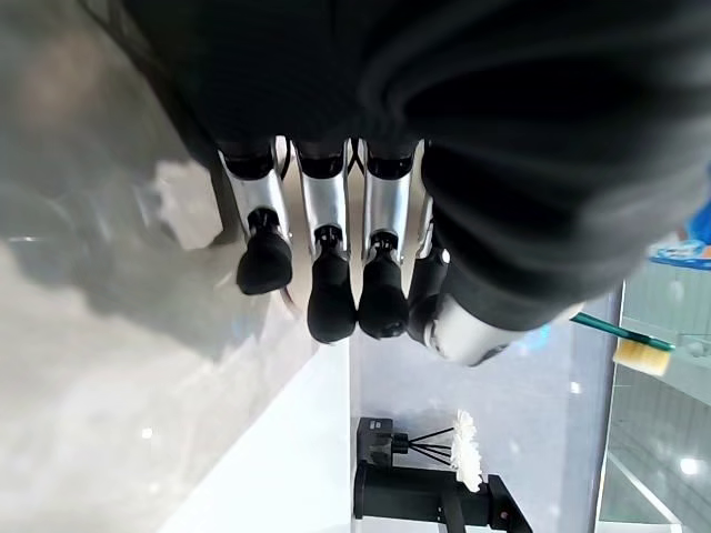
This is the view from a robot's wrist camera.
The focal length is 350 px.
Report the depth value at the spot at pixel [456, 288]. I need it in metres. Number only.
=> 0.084
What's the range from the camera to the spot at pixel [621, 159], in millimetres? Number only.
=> 44
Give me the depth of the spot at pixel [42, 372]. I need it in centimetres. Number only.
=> 6.6
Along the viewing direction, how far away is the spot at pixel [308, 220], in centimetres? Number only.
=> 13.9
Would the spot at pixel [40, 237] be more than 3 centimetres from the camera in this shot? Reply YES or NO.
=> YES
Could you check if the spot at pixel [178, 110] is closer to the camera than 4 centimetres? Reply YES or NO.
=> NO
